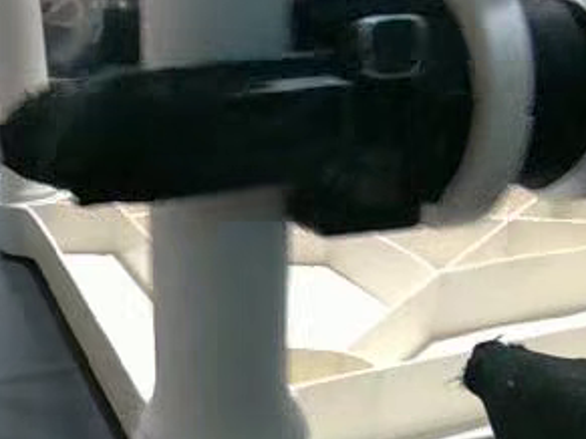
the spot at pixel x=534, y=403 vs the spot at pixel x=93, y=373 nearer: The spot at pixel x=534, y=403.
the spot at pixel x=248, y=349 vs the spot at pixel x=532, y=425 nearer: The spot at pixel x=532, y=425.
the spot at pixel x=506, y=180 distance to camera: 210 mm.
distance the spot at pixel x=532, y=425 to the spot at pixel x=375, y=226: 109 mm.
